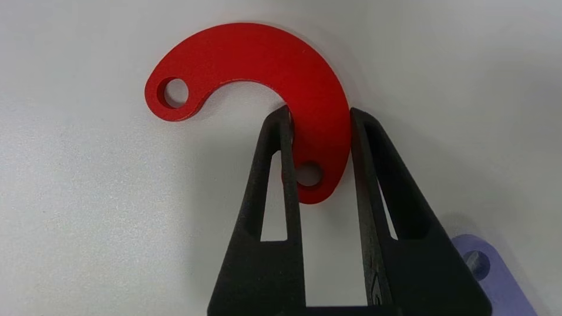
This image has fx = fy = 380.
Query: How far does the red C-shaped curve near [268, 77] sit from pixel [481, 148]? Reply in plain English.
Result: The distance is about 3.0 inches.
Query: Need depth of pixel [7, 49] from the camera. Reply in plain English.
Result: Roughly 5.0 inches from the viewpoint.
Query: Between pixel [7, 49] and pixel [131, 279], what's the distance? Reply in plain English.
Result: Around 3.5 inches.
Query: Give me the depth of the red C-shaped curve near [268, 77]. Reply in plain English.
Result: About 4.5 inches from the camera.
